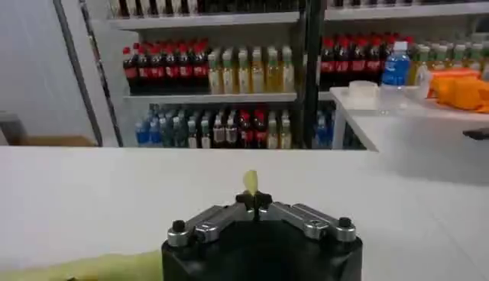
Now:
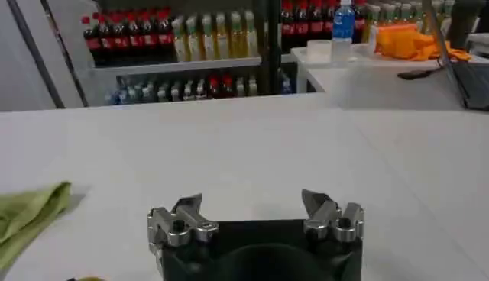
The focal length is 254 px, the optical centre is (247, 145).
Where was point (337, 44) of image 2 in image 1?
[387, 91]
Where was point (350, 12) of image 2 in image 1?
[404, 58]
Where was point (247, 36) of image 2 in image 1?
[284, 71]
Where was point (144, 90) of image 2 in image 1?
[174, 119]
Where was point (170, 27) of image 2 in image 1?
[206, 60]
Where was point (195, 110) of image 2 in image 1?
[228, 163]
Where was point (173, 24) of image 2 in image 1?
[209, 56]
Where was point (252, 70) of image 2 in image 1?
[286, 105]
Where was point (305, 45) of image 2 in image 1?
[346, 85]
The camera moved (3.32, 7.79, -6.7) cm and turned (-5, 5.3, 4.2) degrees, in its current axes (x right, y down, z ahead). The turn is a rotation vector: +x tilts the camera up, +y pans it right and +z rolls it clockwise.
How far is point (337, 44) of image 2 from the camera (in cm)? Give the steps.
Same point in image 1: (387, 91)
Lens distortion: small
Without the rotation = (387, 91) rotated by (5, -5.3, -4.2) degrees = (356, 61)
Parallax in x = 356 − 337 = 19 px
Pixels from centre = 356 − 247 = 109 px
Depth = (focal length × move right − pixels from centre × move ahead) / parallax = (254 × 3.32 − 109 × (-6.7)) / 19 = (843.28 − (-730.3)) / 19 = 1573.58 / 19 = 82.8 cm
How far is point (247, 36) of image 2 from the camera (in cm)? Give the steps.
Same point in image 1: (284, 71)
Lens distortion: small
Without the rotation = (284, 71) rotated by (5, -5.3, -4.2) degrees = (255, 45)
Parallax in y = 45 − 36 = 9 px, too small to triangulate
Depth ≈ 125.7 cm
